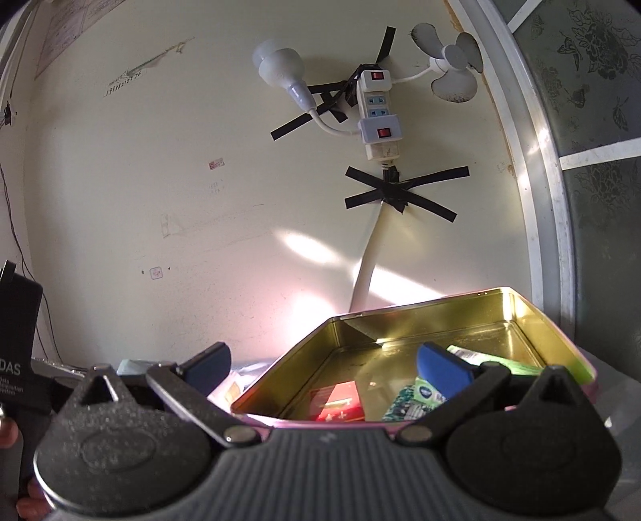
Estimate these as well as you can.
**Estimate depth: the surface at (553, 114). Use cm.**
35.0 cm

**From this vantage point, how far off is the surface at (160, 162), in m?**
0.530 m

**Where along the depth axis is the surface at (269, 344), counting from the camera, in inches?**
22.5 in

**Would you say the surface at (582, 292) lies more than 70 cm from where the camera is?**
No

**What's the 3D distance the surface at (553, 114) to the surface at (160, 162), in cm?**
77.7 cm

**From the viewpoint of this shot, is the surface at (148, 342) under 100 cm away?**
Yes

